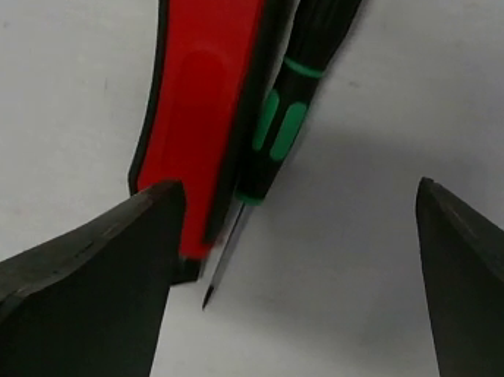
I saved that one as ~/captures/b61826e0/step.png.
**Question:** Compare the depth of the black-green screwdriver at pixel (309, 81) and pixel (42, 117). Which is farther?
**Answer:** Pixel (42, 117)

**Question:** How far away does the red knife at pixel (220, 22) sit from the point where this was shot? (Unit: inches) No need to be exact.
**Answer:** Around 6 inches

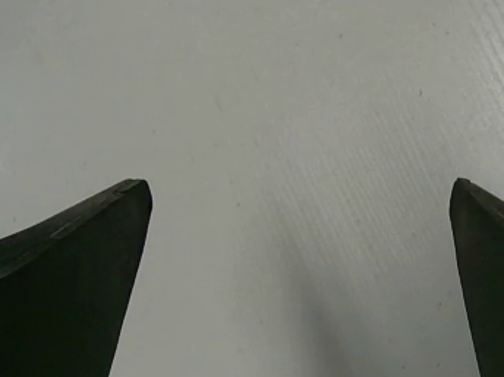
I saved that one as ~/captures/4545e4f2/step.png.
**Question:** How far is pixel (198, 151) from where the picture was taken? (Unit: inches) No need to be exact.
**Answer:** Around 14 inches

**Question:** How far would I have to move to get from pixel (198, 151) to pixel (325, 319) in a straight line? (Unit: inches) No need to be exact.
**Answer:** Around 5 inches

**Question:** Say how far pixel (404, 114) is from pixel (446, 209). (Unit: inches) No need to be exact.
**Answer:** Around 2 inches

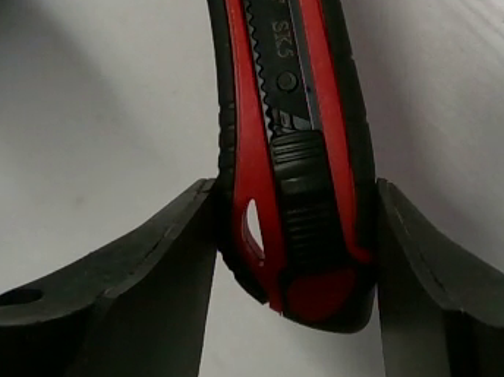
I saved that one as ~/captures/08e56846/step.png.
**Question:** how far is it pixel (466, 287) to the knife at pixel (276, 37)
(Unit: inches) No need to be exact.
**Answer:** Around 3 inches

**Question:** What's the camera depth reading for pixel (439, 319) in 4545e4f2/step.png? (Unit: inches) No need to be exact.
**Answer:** Around 11 inches

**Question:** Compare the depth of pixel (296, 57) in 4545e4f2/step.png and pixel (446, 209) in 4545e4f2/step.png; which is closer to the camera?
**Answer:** Pixel (446, 209) in 4545e4f2/step.png

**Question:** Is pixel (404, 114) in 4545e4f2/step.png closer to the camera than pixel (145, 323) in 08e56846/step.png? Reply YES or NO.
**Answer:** NO

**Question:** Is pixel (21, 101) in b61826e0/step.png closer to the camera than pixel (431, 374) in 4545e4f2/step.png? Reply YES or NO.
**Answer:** YES

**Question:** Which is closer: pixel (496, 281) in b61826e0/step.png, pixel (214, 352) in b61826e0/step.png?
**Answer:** Pixel (496, 281) in b61826e0/step.png

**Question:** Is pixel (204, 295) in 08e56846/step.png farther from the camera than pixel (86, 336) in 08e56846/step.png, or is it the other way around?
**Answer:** Pixel (204, 295) in 08e56846/step.png

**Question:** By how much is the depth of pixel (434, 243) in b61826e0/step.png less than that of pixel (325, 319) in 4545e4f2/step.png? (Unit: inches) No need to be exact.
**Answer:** 7 inches

